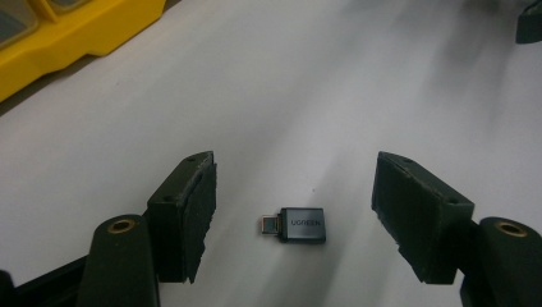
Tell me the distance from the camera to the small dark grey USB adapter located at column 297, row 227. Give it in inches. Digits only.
4.6

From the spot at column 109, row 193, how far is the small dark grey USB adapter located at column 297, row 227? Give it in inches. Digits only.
3.4

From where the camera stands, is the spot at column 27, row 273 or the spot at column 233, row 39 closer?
spot at column 27, row 273

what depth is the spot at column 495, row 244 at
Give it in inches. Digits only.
2.3

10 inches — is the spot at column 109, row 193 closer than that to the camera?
yes

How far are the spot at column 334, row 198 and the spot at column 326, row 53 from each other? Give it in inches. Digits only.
4.2

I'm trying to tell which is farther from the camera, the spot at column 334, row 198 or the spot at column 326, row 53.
spot at column 326, row 53

